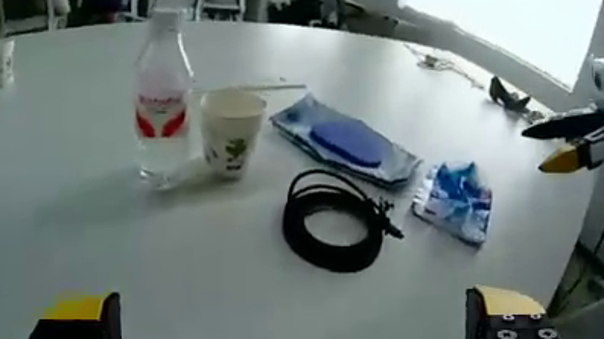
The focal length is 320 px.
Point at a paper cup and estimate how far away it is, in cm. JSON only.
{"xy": [224, 126], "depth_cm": 31.2}
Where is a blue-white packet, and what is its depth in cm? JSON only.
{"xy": [454, 201], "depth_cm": 33.5}
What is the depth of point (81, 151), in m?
0.340
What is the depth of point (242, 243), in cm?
28.4
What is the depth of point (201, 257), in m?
0.260
